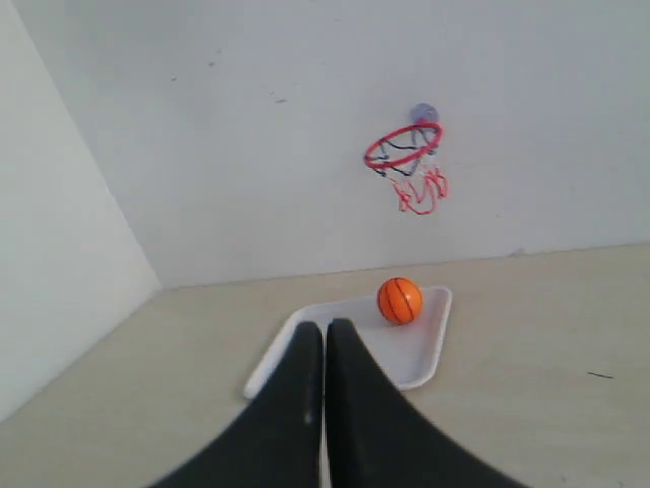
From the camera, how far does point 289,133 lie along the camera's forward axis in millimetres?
772

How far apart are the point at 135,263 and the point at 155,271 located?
0.05 metres

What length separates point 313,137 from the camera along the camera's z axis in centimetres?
76.0

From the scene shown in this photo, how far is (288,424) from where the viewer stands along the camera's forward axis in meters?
0.07

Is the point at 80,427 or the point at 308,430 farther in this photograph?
the point at 80,427

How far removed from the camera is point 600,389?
0.45 m

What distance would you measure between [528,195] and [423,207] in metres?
0.14

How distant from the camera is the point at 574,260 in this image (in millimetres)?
656

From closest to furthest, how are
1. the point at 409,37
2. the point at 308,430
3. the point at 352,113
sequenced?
1. the point at 308,430
2. the point at 409,37
3. the point at 352,113

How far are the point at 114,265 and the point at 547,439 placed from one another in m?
0.85

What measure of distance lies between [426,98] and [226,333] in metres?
0.50

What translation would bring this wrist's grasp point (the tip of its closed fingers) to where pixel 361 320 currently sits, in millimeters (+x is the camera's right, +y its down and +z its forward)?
(54, 105, 596)

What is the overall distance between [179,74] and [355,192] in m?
0.34

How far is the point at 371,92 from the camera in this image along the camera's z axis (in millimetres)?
685

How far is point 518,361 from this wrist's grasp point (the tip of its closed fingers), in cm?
46.7

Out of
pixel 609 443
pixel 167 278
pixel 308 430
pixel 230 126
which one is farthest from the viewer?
pixel 167 278

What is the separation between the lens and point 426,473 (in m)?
0.06

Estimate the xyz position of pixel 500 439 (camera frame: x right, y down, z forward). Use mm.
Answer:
(156, 189, 445)

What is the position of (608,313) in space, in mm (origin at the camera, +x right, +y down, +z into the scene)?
(304, 94, 539)

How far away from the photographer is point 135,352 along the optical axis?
0.94 metres

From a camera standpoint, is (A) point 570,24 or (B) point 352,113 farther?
(B) point 352,113

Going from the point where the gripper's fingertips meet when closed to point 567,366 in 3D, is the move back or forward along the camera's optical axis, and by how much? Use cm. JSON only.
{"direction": "forward", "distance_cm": 37.3}

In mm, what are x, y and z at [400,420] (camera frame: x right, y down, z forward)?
(12, 29, 76)

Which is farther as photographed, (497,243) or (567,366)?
(497,243)

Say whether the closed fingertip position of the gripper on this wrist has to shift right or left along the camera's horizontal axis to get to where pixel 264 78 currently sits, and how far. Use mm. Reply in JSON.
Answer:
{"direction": "left", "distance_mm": 87}

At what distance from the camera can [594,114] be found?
1.922 feet

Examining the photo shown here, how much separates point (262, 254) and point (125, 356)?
0.32 meters
